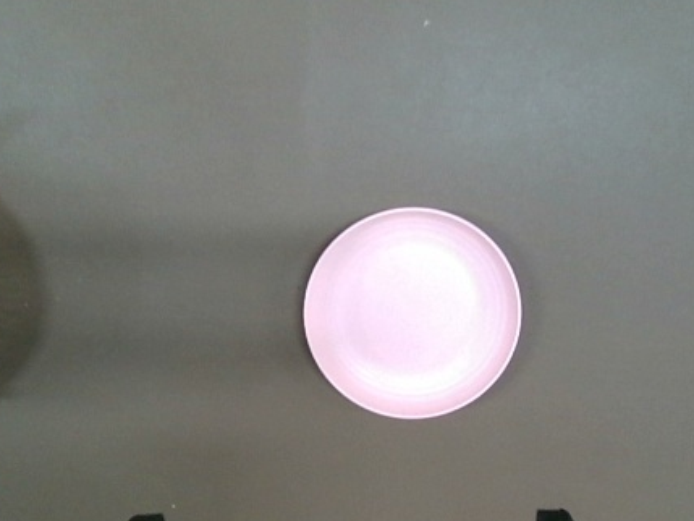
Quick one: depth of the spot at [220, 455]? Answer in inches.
25 in
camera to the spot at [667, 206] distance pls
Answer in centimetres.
55 cm
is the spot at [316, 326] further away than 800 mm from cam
no
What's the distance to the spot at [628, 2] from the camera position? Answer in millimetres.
529 mm
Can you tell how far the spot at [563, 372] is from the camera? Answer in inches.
23 in
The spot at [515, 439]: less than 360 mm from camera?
no
